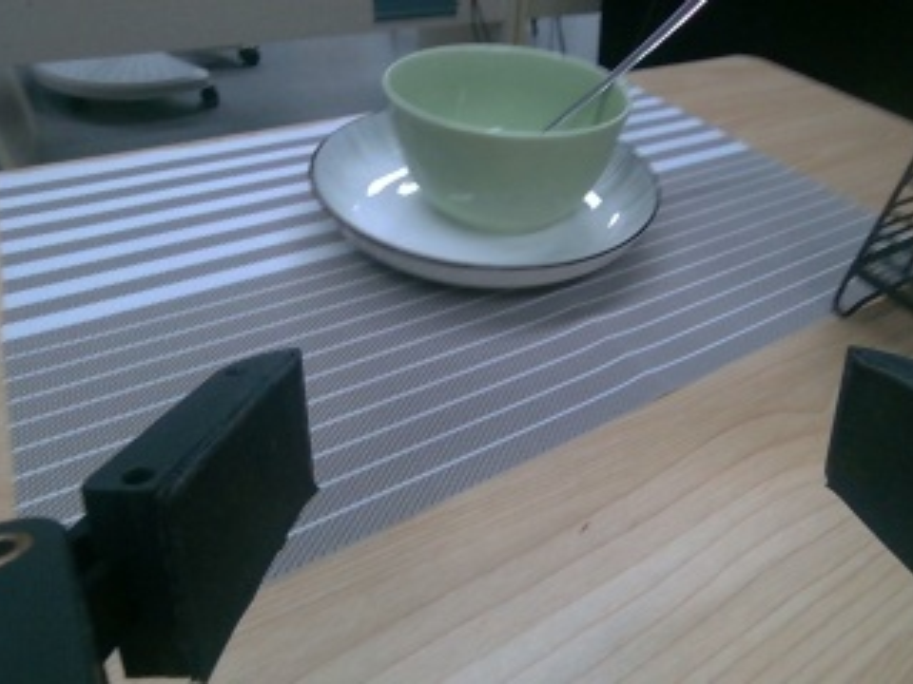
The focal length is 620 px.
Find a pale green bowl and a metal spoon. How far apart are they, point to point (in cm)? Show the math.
Pale green bowl: pixel (503, 175), depth: about 27.4 cm
Metal spoon: pixel (660, 35), depth: about 31.5 cm
Gap across the image: about 11.6 cm
Depth gap = 31.5 - 27.4 = 4.1 cm
Distance = sqrt(gap across the image^2 + depth gap^2) = sqrt(11.6^2 + 4.1^2) = 12.3 cm
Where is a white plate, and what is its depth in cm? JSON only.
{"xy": [423, 257], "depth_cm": 25.9}
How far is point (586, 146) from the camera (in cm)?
27.2
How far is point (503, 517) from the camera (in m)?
0.21
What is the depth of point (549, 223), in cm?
31.7
